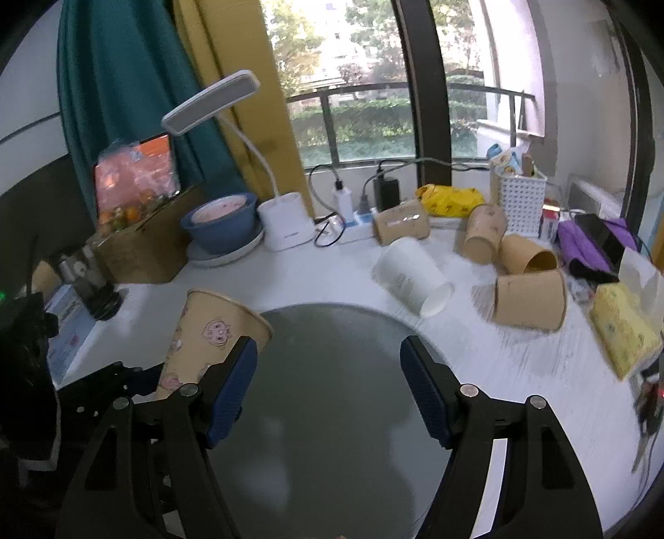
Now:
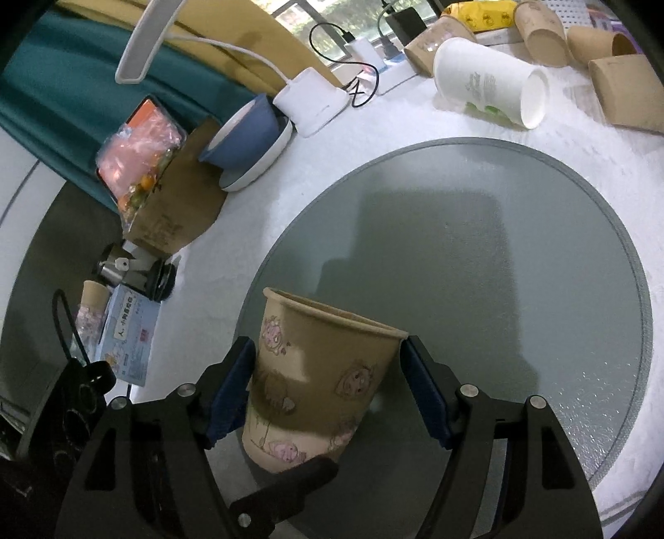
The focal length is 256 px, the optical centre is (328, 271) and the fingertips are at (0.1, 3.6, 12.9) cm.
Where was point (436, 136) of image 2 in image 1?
[361, 302]
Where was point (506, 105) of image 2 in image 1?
[414, 301]
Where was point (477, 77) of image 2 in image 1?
[404, 277]
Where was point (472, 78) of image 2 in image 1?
[400, 276]
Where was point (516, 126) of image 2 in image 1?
[417, 314]
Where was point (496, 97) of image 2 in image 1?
[410, 295]
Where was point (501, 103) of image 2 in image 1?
[411, 299]
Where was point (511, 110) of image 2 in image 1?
[415, 306]
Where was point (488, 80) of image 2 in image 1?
[409, 282]
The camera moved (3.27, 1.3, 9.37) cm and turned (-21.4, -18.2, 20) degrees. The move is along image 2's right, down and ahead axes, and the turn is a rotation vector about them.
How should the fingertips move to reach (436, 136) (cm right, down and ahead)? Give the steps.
In image 1: (361, 302)
Lens distortion: too large to triangulate
Depth by eye ≈ 19.1 cm
Right of the camera ≈ 9.7 cm
Down from the camera ≈ -12.1 cm
Offset = (right, down, depth) - fingertips = (9.7, -12.1, 19.1) - (0.1, 3.6, 12.9) = (9.6, -15.7, 6.2) cm
Between the fingers? no
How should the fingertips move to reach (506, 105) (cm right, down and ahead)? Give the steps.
In image 1: (414, 301)
Lens distortion: too large to triangulate
Depth by eye ≈ 11.9 cm
Right of the camera ≈ 12.7 cm
Down from the camera ≈ -11.9 cm
Offset = (right, down, depth) - fingertips = (12.7, -11.9, 11.9) - (0.1, 3.6, 12.9) = (12.6, -15.5, -1.0) cm
Between the fingers? no
